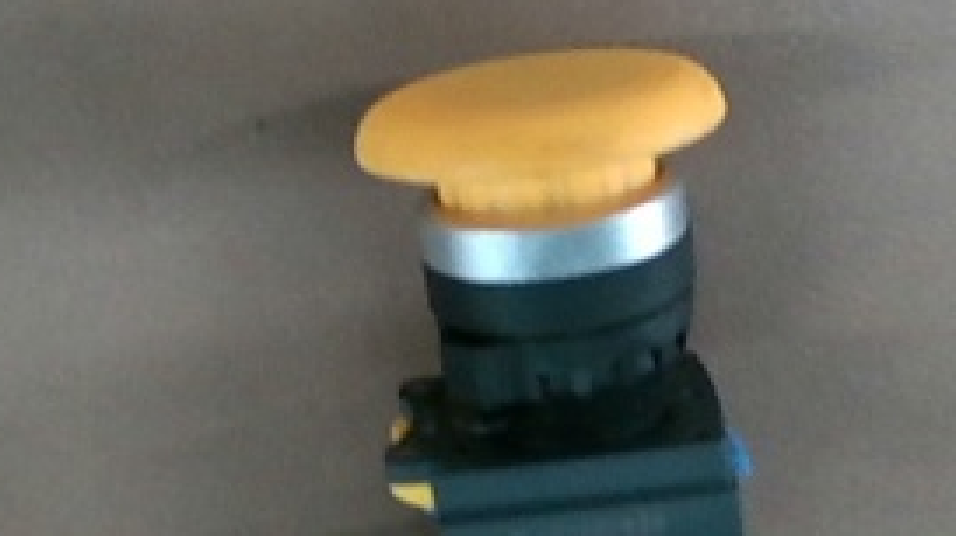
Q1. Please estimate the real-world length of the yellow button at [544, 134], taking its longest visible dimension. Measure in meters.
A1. 0.039

